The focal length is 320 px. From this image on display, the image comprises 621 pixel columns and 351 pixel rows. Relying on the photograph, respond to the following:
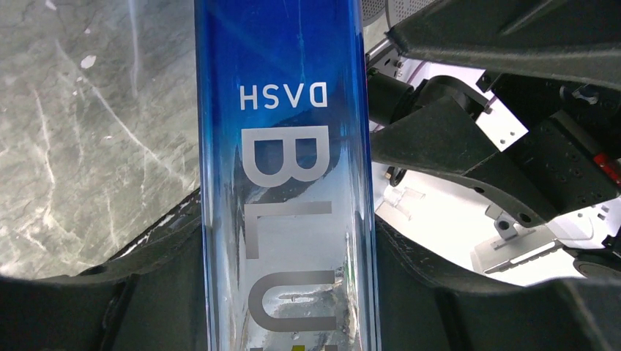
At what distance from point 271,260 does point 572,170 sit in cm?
16.8

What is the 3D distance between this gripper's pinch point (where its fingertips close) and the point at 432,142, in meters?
0.104

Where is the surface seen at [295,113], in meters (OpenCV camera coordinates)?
(-0.005, -0.021, 0.105)

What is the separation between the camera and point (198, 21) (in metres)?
0.108

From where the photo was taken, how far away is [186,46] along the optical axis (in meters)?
0.206

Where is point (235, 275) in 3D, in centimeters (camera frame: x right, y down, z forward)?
(-2.4, 3.2, 10.2)

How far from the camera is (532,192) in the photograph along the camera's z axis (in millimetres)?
189

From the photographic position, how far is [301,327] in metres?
0.101

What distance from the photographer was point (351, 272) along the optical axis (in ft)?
0.339

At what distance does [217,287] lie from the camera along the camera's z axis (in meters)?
0.102

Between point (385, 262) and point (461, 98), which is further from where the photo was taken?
point (461, 98)

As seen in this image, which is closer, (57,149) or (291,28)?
(291,28)

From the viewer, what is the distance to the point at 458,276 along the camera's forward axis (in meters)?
0.072

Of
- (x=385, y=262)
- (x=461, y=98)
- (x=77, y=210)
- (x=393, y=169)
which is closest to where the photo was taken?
(x=385, y=262)

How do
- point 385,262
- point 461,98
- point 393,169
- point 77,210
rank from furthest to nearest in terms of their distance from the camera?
1. point 393,169
2. point 461,98
3. point 77,210
4. point 385,262

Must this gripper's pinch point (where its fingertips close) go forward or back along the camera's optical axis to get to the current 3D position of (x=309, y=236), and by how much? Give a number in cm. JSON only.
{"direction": "back", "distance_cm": 4.6}

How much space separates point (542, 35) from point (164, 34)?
0.626ft

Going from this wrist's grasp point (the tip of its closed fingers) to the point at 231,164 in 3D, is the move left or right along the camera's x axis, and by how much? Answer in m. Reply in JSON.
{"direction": "left", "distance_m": 0.020}

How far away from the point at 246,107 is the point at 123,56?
0.122 m

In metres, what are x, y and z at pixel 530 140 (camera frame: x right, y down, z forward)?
(0.126, -0.021, 0.178)

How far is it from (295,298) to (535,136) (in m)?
0.161

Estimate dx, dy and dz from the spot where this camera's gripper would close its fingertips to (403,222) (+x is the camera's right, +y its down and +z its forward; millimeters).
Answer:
(268, 109, 737)

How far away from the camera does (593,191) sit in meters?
0.163

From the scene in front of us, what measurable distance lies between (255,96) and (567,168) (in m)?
0.170

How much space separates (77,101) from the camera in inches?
6.71

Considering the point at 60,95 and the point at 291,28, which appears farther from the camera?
the point at 60,95

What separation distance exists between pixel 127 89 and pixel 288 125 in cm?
13.8
